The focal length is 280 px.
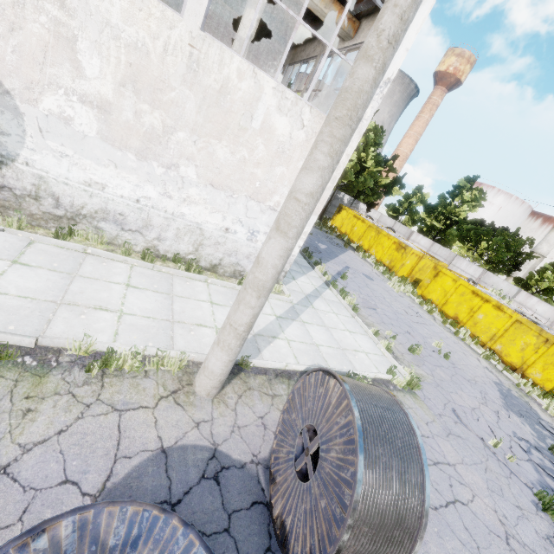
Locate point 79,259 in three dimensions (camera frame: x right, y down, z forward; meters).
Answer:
(-4.53, -0.41, 6.35)

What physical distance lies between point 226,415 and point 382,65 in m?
5.25

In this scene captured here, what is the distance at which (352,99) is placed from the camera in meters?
3.04

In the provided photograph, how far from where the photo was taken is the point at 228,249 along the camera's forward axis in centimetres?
851

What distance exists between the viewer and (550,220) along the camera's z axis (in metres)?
74.9

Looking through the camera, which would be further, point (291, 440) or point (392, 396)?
point (291, 440)

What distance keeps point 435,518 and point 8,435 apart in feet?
21.2

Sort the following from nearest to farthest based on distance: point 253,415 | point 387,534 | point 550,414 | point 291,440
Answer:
point 387,534, point 291,440, point 253,415, point 550,414

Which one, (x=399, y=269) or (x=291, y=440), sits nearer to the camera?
(x=291, y=440)

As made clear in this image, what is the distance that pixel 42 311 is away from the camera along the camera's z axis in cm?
474

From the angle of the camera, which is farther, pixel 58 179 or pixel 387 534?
pixel 58 179

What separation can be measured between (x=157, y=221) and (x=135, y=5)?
4.29 metres

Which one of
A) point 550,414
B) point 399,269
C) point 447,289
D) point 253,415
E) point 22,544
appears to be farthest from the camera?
point 399,269

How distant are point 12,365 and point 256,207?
6.18m

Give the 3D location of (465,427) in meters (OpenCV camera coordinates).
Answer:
(5.29, 4.22, 7.78)

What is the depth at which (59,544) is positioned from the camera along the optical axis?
80.7 inches

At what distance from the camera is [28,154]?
233 inches

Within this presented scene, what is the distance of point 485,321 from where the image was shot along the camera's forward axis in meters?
16.3

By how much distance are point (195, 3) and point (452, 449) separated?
37.0ft

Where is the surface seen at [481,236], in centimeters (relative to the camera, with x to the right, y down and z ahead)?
(1923, -378, 2602)

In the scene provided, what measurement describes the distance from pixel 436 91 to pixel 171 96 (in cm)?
8556

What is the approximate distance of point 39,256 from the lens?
5.83 meters

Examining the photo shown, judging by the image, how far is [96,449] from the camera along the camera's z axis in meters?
3.41
